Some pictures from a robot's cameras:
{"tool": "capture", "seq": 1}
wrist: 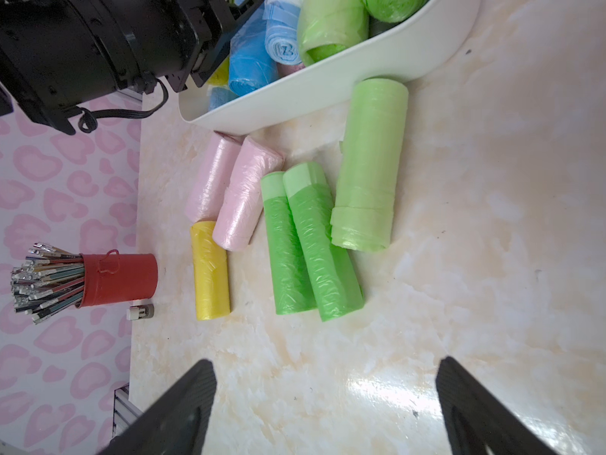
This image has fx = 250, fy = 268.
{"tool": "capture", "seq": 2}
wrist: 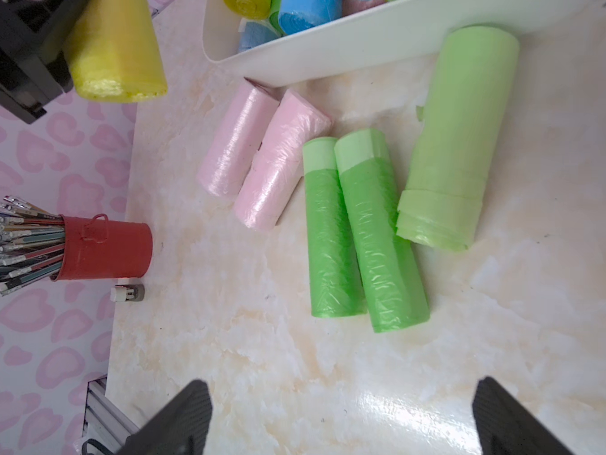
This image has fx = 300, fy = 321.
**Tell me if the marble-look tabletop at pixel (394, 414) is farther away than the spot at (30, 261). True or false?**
false

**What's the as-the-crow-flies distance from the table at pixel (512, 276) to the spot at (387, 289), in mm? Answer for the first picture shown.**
Straight line: 96 mm.

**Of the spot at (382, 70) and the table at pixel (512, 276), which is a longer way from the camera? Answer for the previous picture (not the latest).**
The spot at (382, 70) is farther.

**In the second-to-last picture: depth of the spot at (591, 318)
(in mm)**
148 mm, roughly.

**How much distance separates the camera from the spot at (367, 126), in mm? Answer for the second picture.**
It's roughly 281 mm from the lens.

